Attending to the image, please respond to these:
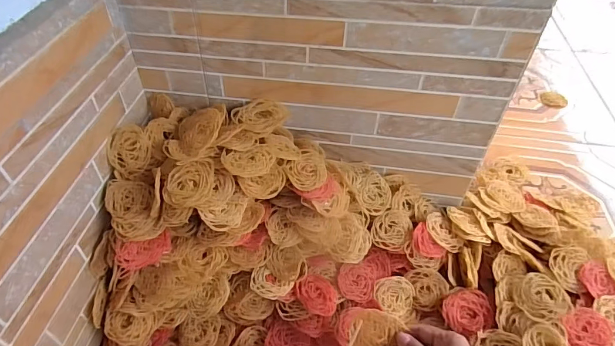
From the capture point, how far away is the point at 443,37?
470 millimetres

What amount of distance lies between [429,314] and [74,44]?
59.6cm

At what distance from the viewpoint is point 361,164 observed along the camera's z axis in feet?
2.054

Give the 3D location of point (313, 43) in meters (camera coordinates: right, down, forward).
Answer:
(0.006, -0.162, 0.492)

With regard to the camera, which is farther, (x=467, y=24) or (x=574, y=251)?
(x=574, y=251)

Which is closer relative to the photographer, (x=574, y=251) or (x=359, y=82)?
(x=359, y=82)

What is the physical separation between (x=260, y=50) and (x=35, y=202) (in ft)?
1.025

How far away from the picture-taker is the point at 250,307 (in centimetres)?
58.2

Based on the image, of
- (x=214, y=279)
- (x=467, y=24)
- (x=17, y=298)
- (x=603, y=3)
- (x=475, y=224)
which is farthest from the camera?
(x=603, y=3)

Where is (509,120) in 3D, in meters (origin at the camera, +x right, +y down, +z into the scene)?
(0.477, -0.127, 0.995)

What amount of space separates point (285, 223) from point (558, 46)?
112.6cm

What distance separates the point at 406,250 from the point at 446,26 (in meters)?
0.317

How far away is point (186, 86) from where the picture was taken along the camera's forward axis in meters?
0.573

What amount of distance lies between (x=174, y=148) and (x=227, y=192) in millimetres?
90

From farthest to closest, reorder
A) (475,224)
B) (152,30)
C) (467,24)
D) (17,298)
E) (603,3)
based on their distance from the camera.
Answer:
(603,3) > (475,224) > (152,30) > (467,24) > (17,298)

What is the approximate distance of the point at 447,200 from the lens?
0.670 meters

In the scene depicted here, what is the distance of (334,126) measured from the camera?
588 mm

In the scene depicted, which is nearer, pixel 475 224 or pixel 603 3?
pixel 475 224

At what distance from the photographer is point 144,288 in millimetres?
535

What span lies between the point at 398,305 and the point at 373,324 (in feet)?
0.375

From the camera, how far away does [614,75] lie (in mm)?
1110

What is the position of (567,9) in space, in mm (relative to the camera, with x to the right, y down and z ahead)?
(872, -556, 1411)

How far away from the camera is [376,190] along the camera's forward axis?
2.049 ft
